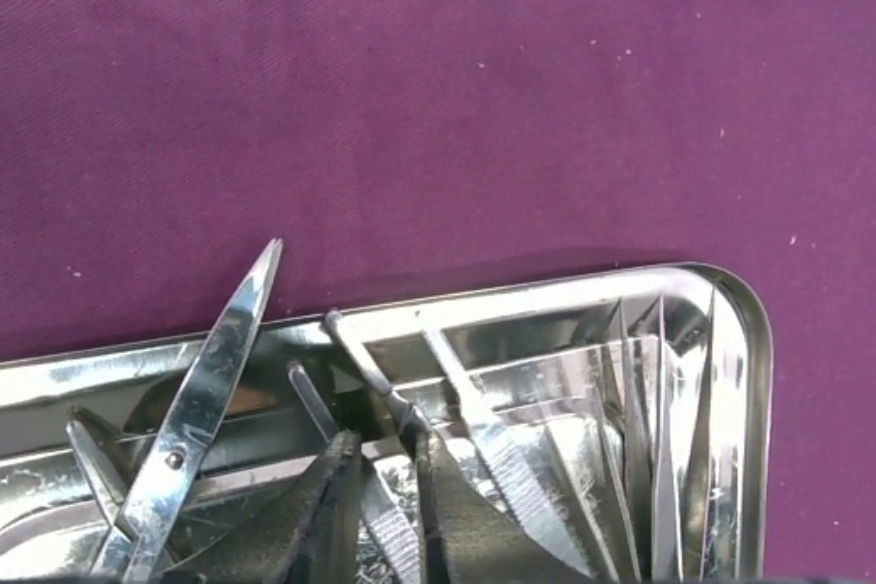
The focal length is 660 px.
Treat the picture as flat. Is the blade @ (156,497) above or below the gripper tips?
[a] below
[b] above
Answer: [a]
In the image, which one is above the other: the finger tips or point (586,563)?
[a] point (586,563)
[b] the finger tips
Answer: [b]
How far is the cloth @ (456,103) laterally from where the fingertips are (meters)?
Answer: 0.016 m right.
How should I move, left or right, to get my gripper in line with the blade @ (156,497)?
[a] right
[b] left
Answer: [b]
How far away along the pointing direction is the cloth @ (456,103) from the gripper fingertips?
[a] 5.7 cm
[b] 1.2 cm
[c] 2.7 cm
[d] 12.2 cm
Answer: [a]
